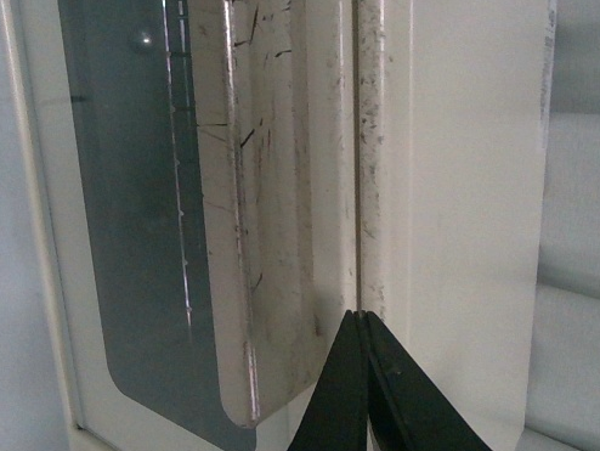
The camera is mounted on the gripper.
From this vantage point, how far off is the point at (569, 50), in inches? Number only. 9.9
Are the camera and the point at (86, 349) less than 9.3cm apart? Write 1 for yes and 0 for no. 0
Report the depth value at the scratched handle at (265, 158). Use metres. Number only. 0.098
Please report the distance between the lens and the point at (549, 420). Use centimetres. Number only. 30.3
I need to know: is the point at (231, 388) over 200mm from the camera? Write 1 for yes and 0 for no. 0
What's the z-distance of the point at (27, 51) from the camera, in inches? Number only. 7.9
